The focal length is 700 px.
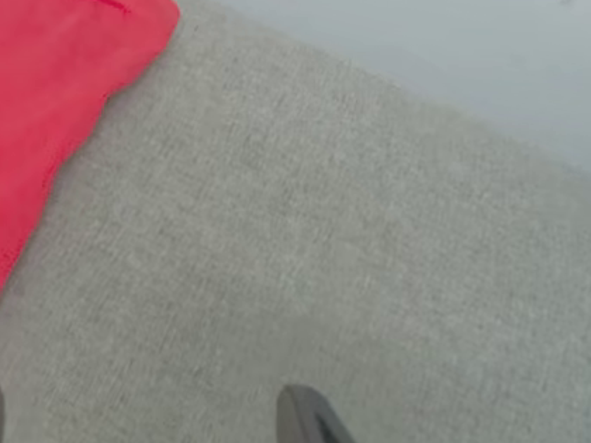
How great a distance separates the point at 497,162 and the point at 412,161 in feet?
0.131

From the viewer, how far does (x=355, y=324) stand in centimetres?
26.3

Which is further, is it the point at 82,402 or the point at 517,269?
the point at 517,269

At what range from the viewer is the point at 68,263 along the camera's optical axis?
232 mm

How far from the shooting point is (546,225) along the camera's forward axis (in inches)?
12.49

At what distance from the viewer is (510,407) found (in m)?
0.272

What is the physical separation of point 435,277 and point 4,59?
0.613 feet

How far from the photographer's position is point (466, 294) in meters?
0.286

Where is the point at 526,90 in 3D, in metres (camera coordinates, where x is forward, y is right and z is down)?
(0.490, 0.141, -0.081)

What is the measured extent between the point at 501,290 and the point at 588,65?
222 mm

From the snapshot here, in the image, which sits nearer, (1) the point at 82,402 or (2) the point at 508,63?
(1) the point at 82,402

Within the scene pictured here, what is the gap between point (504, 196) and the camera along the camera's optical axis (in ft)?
1.040

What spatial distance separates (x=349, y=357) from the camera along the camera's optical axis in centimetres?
25.6

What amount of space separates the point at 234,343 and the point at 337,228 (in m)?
0.065

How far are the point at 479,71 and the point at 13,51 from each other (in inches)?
12.43

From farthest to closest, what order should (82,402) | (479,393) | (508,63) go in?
1. (508,63)
2. (479,393)
3. (82,402)

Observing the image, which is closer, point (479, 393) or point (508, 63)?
point (479, 393)

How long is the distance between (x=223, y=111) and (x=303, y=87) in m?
0.039

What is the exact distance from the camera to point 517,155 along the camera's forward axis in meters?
0.331

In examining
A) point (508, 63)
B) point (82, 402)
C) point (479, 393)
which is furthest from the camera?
point (508, 63)

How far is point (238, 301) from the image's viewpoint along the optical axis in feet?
0.818

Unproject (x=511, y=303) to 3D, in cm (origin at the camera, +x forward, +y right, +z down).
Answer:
(29.2, 8.1, 3.2)

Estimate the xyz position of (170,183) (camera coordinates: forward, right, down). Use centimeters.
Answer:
(26.1, -4.7, -1.4)
